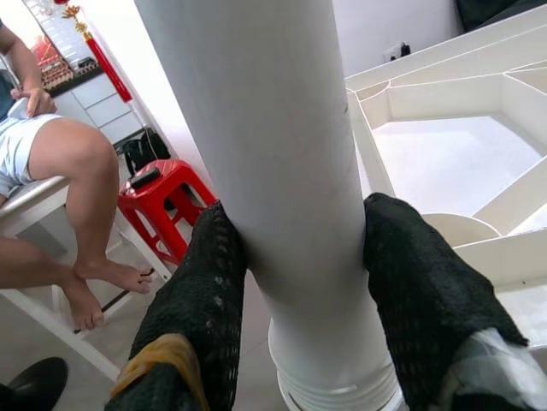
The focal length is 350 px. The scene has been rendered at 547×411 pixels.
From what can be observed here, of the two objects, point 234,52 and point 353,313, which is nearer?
point 234,52

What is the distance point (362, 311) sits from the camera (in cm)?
9.5

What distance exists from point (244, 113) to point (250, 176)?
0.013 m

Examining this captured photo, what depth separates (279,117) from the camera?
0.202 feet

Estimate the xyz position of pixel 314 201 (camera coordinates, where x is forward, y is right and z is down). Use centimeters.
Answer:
(7.2, 0.9, 0.0)

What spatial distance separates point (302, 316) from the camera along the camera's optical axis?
0.095 meters

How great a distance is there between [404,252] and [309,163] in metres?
0.026

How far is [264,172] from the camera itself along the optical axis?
68 mm

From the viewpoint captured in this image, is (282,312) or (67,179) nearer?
(282,312)

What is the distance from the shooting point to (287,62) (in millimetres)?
58

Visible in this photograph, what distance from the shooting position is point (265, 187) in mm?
69

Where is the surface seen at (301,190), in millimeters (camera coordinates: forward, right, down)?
(70, 6, -2)

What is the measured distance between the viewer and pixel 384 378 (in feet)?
0.342

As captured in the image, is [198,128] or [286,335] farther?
[286,335]

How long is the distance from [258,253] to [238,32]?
0.160 feet

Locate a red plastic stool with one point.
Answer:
[163, 201]

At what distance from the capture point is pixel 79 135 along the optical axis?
2.888ft

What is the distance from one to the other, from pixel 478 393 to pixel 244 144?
61mm
